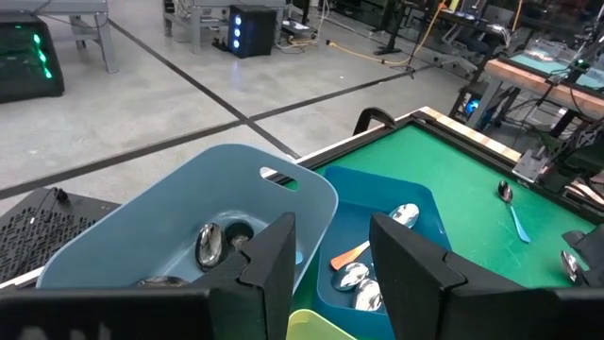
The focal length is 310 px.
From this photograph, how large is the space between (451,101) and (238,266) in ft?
12.225

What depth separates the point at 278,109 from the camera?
245.7cm

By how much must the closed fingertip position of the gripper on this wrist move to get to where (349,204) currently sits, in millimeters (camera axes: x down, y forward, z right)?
(37, 432, 68)

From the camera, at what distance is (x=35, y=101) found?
190.3cm

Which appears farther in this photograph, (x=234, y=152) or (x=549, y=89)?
(x=549, y=89)

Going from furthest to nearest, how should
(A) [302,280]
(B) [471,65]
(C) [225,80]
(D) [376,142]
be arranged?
(B) [471,65]
(C) [225,80]
(D) [376,142]
(A) [302,280]

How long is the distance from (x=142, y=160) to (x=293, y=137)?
97.0cm

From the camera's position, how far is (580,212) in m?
0.658

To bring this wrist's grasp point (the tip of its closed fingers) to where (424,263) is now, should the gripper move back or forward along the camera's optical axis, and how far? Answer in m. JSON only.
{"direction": "back", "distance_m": 0.041}

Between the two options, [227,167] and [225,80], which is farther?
[225,80]

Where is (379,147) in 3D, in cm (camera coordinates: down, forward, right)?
(-5.9, 72.0, 17.5)

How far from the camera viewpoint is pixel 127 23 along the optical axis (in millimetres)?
3256

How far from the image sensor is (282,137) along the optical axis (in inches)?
84.46

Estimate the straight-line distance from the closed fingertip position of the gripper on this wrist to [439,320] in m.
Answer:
0.052

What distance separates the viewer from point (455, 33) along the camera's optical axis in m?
4.153

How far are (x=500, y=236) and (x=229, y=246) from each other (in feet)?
1.587

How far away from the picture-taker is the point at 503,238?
0.554m

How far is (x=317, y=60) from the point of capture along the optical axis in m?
3.509

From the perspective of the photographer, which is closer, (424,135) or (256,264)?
(256,264)

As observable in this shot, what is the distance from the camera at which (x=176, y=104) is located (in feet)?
7.242

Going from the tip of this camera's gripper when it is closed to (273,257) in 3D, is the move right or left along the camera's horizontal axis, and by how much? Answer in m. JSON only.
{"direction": "left", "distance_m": 0.018}

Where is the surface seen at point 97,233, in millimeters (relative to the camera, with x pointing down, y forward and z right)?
(54, 268, -183)

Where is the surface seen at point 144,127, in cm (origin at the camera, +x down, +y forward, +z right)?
(-28.4, 192.3, -101.4)

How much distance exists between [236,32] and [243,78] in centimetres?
60.6

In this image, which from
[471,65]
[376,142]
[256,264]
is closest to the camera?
[256,264]

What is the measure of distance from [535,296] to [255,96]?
2.621 metres

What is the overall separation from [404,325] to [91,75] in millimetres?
2869
